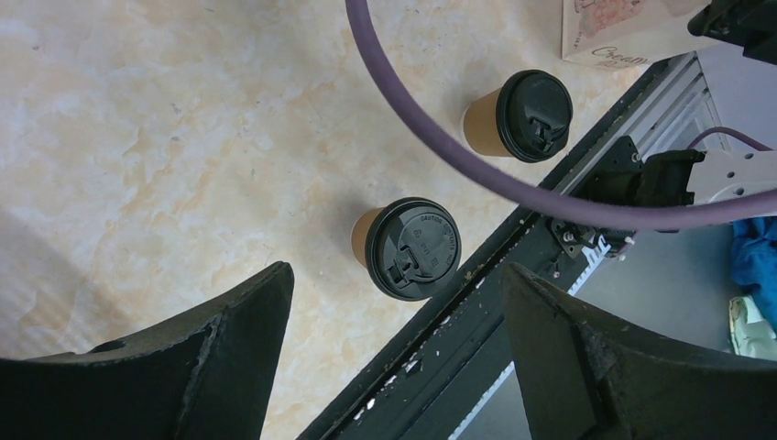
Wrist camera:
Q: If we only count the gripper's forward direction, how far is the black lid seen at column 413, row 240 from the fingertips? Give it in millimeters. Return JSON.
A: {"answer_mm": 120}
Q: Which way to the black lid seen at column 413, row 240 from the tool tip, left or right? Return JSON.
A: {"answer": "right"}
